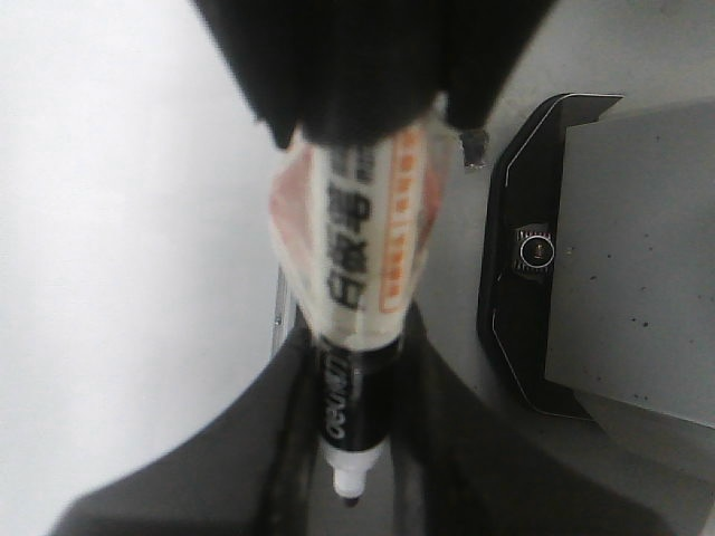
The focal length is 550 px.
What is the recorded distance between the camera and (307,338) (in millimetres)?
107

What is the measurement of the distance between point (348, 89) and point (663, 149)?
628 millimetres

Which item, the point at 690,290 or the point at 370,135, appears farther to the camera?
the point at 690,290

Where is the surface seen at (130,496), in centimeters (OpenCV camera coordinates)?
(-2.5, 2.8, 6.0)

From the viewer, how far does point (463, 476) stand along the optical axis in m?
0.07

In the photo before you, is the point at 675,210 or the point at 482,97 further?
the point at 675,210

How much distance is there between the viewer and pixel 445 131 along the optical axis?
0.233ft

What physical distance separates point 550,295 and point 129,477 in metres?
0.84

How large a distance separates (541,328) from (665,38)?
573 mm

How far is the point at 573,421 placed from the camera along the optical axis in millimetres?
954

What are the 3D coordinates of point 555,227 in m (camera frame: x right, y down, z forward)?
(0.298, -0.024, 0.830)

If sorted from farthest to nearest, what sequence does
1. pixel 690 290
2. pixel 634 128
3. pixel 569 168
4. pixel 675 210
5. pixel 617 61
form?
1. pixel 617 61
2. pixel 569 168
3. pixel 634 128
4. pixel 675 210
5. pixel 690 290

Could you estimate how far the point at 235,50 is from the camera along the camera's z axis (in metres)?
0.06

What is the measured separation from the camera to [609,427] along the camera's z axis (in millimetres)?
805

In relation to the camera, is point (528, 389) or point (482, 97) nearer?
point (482, 97)

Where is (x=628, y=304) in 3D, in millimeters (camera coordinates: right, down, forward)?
(305, 69, 622)

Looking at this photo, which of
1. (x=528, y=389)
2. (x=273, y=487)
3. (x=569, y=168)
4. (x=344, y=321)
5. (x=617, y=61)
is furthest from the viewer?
(x=617, y=61)

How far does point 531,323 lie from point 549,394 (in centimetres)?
11.4

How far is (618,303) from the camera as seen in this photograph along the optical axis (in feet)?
2.11

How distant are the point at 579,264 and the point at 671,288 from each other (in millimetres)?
190

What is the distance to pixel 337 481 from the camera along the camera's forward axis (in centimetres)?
11.2

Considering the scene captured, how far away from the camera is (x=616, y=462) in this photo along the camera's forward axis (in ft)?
3.11

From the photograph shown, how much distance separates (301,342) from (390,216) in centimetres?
4.3
